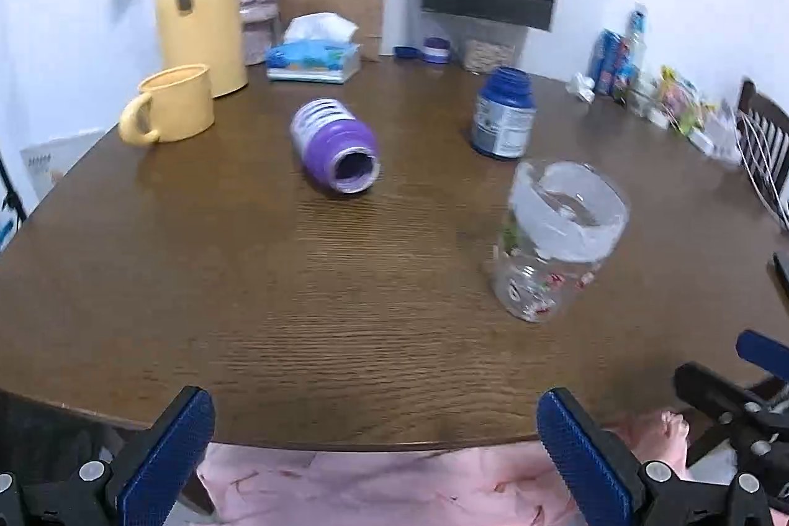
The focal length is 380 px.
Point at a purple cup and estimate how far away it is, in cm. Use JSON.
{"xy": [337, 145], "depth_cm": 29.4}
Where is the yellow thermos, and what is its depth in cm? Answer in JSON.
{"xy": [200, 9], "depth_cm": 39.9}
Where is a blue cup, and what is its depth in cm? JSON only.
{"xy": [501, 114], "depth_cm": 35.8}
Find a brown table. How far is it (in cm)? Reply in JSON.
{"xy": [253, 288], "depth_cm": 24.9}
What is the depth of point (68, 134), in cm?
80.0
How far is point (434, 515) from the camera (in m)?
0.23
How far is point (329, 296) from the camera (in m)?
0.25
